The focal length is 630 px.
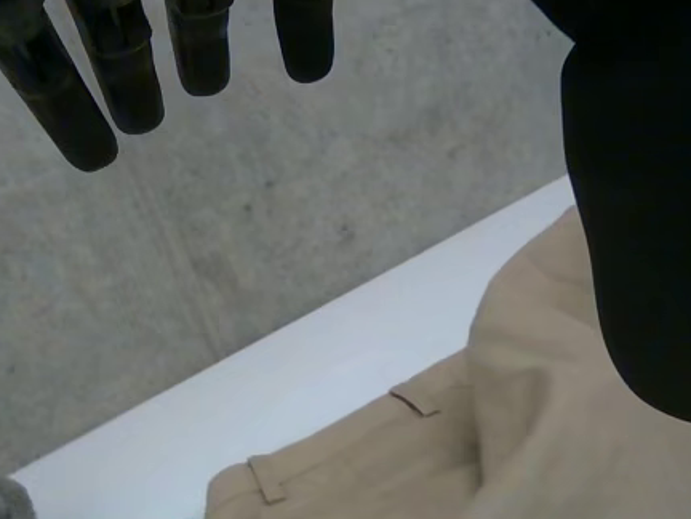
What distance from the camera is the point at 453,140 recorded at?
34.89 inches

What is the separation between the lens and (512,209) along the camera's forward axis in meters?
0.92

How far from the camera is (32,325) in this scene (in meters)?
0.63

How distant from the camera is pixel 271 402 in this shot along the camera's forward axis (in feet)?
1.89

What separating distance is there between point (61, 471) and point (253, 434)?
21.8 cm

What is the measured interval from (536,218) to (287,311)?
0.35 metres

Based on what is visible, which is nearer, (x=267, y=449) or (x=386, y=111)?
(x=267, y=449)

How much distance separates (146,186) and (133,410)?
24.7 cm

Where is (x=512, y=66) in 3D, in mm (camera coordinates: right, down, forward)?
(238, -274, 929)

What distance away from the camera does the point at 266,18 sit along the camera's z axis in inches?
29.18

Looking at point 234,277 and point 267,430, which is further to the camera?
point 234,277

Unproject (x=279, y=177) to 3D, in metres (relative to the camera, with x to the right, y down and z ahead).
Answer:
(-0.080, -0.097, 0.761)

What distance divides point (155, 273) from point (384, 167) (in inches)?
12.83

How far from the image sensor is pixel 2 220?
0.61 metres

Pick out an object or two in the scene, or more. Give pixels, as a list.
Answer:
- waistband (338, 460)

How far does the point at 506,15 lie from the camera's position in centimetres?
91.4

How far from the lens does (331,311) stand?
29.88 inches
